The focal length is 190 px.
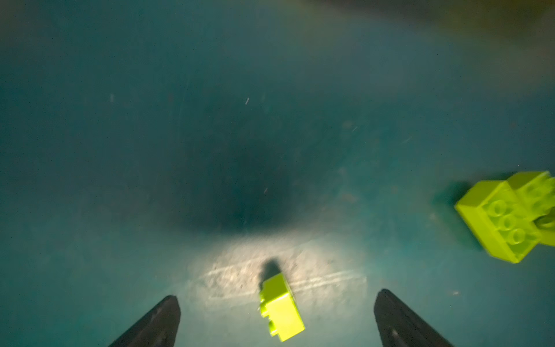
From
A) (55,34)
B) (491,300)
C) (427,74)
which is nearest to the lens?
(55,34)

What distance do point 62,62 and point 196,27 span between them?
10.1 cm

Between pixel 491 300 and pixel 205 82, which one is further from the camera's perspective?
pixel 491 300

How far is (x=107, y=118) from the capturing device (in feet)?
0.489

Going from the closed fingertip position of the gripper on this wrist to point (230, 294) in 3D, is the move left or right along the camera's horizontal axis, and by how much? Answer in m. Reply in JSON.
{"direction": "left", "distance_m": 0.039}

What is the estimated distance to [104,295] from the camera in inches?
6.13

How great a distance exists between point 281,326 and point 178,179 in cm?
13.2

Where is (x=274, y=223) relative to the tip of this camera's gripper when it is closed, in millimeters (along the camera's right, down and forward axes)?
(-1, -15, 73)

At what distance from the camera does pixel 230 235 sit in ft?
0.541

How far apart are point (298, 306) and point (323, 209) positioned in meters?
0.085

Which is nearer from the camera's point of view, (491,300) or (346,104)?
(346,104)

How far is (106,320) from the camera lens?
0.157 m

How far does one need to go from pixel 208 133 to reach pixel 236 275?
0.115 meters

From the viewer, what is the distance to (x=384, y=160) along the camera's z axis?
0.177 meters

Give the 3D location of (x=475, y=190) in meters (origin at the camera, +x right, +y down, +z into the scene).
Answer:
(0.185, 0.009, 0.179)

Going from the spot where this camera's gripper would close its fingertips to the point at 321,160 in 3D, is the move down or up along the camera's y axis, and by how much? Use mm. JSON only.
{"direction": "up", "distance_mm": 66}

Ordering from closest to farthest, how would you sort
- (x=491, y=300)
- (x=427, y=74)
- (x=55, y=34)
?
(x=55, y=34) < (x=427, y=74) < (x=491, y=300)

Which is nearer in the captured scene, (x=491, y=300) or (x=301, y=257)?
(x=301, y=257)

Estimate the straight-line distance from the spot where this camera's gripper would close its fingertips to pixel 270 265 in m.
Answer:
0.078

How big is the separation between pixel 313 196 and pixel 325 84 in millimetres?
91

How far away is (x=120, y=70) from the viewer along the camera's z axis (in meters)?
0.148

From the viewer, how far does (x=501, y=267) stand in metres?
0.199

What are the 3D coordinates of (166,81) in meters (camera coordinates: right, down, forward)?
(-0.086, -0.072, 0.153)

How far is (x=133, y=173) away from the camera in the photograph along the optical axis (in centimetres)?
15.3

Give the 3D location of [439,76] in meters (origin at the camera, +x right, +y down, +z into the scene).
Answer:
(0.152, -0.089, 0.179)

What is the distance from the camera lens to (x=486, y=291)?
199mm

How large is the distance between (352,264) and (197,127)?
0.177m
